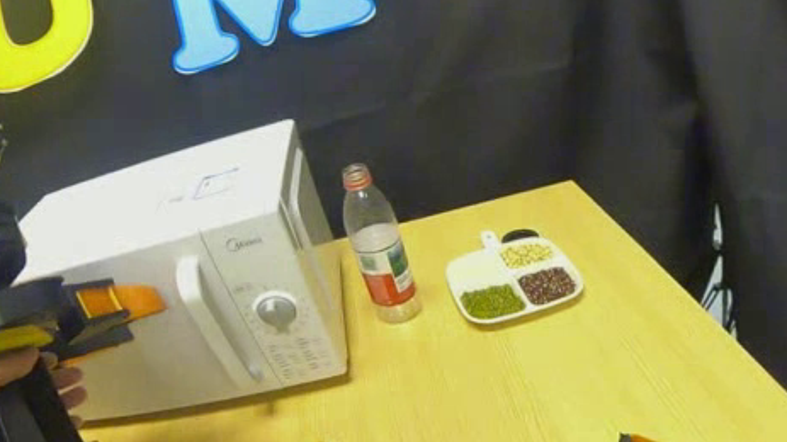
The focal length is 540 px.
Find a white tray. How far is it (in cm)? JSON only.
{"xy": [478, 271], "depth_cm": 71.5}
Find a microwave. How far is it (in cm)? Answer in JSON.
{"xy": [199, 228], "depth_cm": 45.6}
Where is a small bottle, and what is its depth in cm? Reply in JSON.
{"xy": [373, 225], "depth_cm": 61.0}
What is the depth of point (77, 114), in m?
0.696
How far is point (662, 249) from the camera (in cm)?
101.1
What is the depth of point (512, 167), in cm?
95.1
